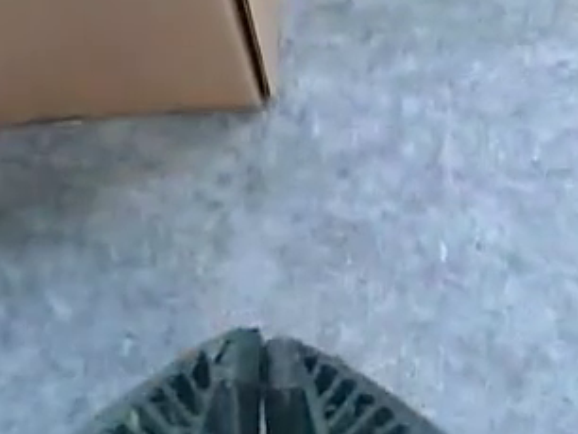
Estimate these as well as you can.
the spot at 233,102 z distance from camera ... 22 centimeters
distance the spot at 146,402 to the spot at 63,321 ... 11 centimeters
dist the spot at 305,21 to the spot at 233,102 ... 3 centimeters
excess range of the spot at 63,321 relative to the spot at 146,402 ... 10 centimeters
